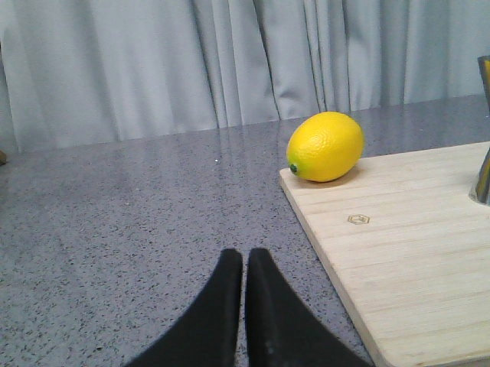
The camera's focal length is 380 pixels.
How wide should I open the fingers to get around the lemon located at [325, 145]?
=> about 7.3 cm
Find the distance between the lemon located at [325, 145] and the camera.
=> about 35.0 cm
